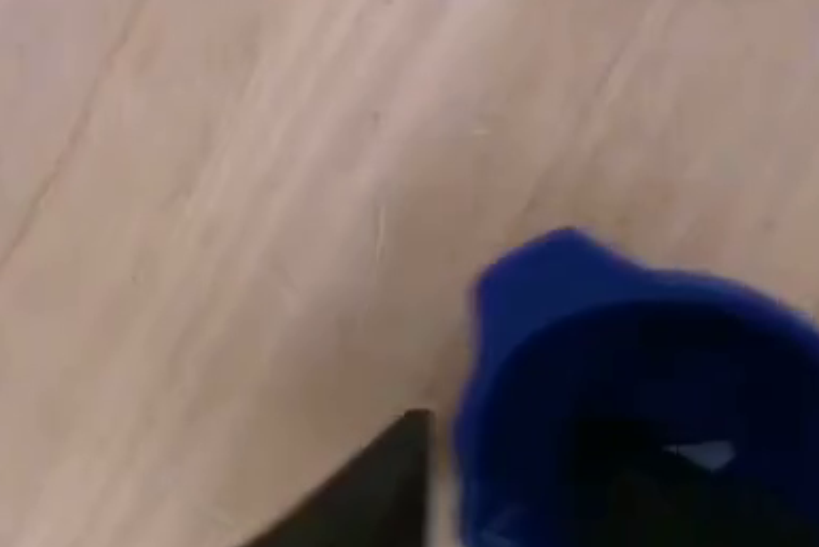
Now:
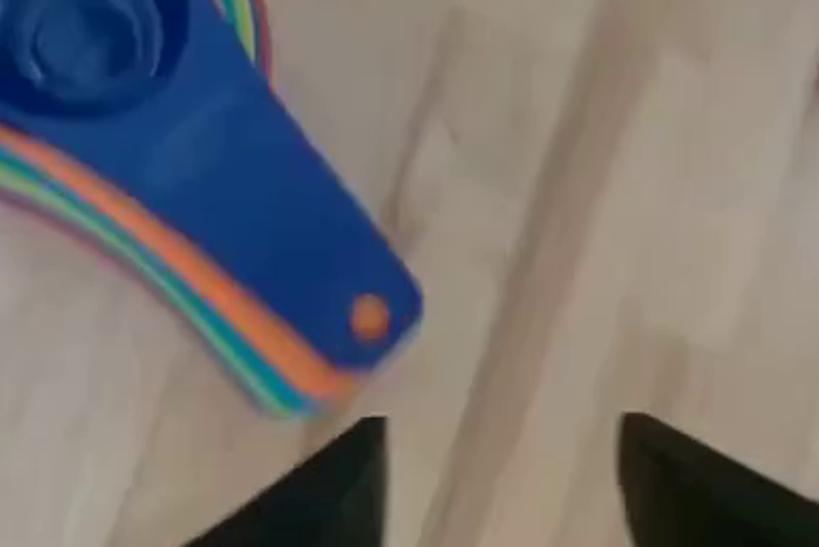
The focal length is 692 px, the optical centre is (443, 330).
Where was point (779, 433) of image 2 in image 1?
out of view
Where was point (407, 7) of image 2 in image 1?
out of view
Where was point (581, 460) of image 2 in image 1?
out of view
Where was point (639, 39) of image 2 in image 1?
out of view
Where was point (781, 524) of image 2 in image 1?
on the gripper
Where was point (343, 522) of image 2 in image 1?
on the gripper
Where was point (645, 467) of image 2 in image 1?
on the gripper
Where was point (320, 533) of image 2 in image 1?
on the gripper
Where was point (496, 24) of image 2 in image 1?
out of view
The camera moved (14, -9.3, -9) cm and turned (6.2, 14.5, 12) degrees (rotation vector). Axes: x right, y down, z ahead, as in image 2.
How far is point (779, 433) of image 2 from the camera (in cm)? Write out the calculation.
In image 1: out of view, so can't triangulate
Estimated depth ≈ 26.6 cm
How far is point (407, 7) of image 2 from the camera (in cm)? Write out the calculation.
In image 1: out of view, so can't triangulate
Estimated depth ≈ 22.7 cm
